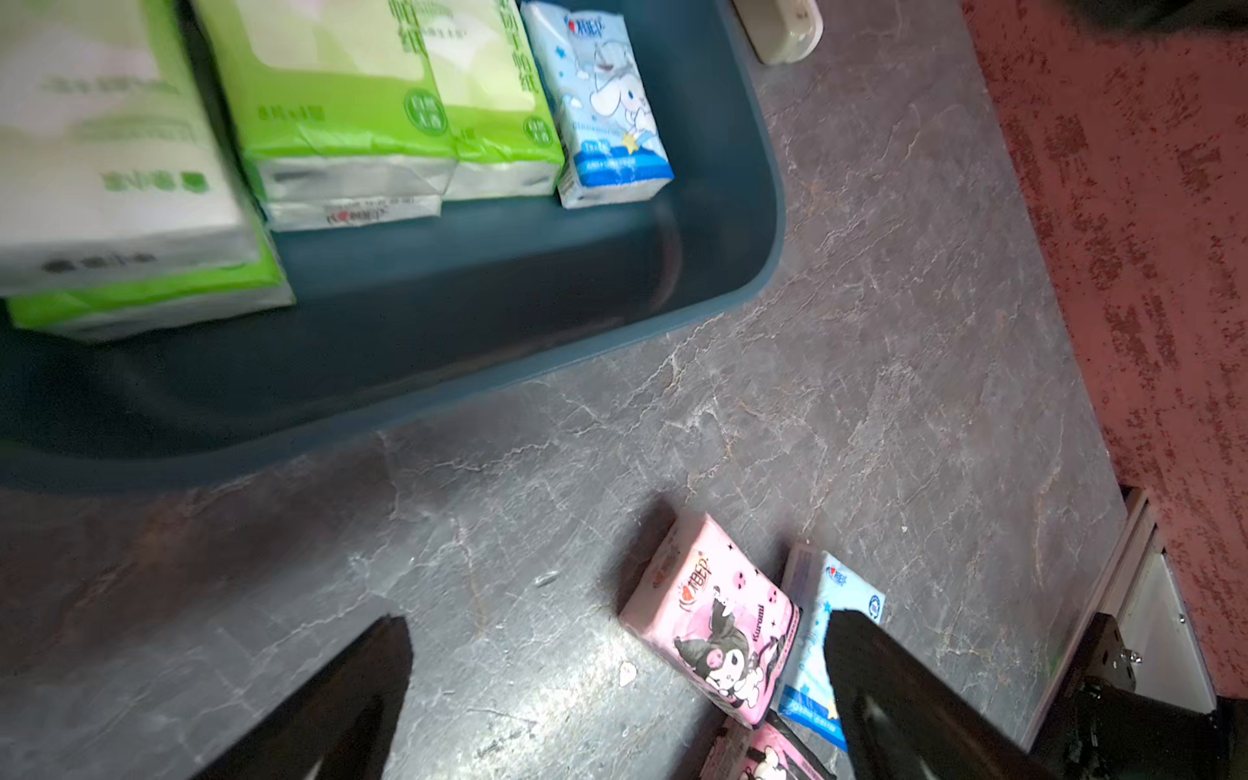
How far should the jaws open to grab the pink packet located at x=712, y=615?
5.2 cm, roughly.
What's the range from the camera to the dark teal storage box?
The depth is 17.3 cm.
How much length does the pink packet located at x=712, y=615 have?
It measures roughly 7.3 cm.
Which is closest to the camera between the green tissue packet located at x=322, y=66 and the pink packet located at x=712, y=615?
The green tissue packet sits closer.
